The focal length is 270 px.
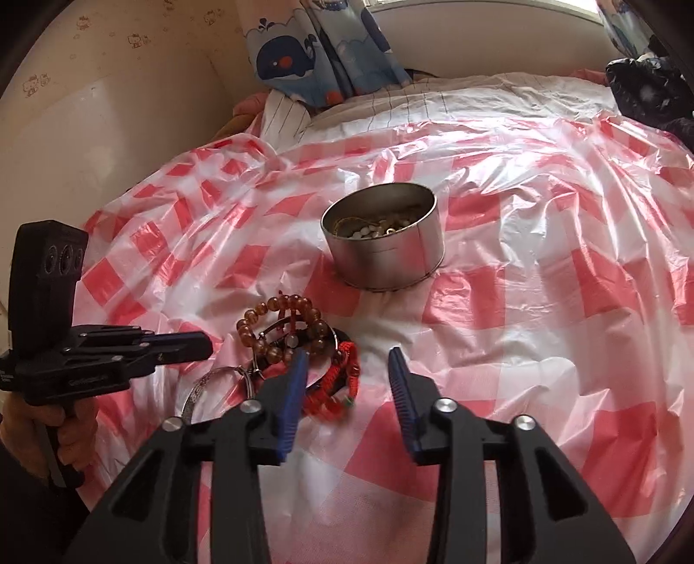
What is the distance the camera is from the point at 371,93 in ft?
2.570

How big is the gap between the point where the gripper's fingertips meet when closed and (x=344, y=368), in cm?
2.8

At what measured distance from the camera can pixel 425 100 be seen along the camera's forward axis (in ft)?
1.996

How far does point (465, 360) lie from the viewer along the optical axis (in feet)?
0.463

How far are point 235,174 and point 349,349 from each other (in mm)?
577

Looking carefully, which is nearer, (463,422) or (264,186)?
(463,422)

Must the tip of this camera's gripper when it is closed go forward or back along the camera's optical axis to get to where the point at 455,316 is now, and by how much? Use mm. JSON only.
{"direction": "forward", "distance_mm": 37}

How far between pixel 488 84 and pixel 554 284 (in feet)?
2.813

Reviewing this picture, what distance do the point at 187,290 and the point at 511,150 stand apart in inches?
17.65

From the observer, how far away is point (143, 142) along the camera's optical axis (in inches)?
26.09

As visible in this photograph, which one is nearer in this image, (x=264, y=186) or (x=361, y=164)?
(x=361, y=164)

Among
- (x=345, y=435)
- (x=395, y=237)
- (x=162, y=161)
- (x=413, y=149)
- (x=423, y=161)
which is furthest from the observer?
(x=162, y=161)

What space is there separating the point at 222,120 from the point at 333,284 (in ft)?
4.180

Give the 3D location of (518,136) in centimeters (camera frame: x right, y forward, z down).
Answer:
(27.9, 31.9, -25.2)

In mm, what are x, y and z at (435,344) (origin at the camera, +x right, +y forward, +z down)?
(54, 157, 33)

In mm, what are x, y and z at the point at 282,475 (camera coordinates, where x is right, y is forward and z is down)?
(-32, 105, 90)

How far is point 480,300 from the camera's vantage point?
0.166 meters

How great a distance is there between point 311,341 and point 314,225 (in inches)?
5.78

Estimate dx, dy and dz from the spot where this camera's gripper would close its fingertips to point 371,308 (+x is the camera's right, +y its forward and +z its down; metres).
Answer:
(0.016, 0.072, -0.023)

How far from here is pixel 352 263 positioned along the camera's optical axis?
0.667 ft

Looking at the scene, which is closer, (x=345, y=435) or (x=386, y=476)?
(x=386, y=476)

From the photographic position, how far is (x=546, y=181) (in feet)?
0.644

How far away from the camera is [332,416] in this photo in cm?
12.9

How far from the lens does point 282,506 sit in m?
0.093

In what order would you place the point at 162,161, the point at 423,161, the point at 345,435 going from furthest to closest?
the point at 162,161 > the point at 423,161 > the point at 345,435

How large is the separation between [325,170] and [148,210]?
1.089ft

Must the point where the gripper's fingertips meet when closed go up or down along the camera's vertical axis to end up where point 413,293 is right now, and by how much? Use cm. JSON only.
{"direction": "up", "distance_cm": 3.4}
